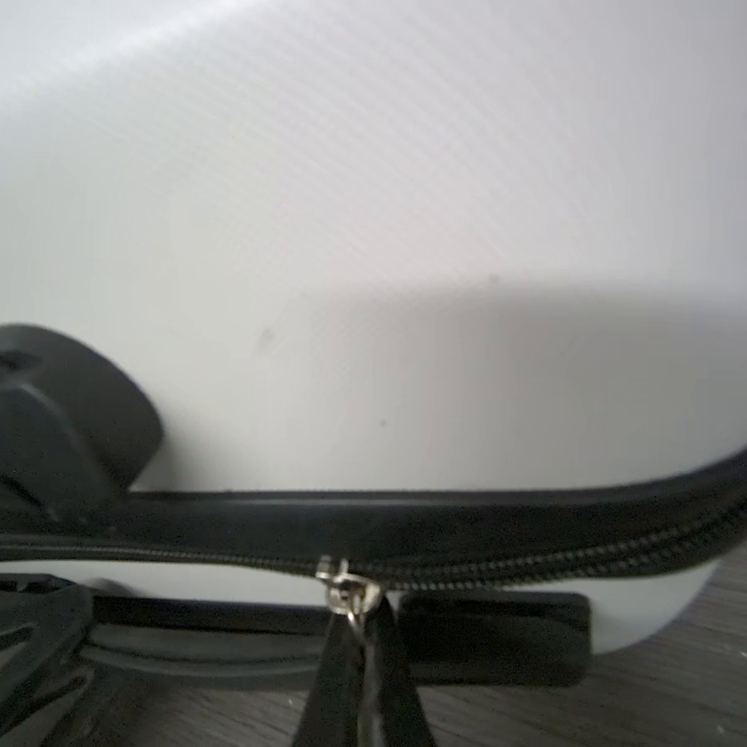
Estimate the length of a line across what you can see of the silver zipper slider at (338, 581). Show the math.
Actual span ≈ 1.4 cm
Edges: (319, 563), (369, 611)
Apparent span = √((369 - 319)² + (611 - 563)²) = 69 px
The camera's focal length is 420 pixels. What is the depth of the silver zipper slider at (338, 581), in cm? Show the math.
Depth = focal length · actual span / apparent span = 420 · 1.4 / 69 = 8.5 cm
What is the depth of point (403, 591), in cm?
9.2
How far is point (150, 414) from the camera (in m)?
0.071
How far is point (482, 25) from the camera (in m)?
0.039
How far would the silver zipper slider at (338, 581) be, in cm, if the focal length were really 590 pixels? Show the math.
Depth = focal length · actual span / apparent span = 590 · 1.4 / 69 = 12.0 cm
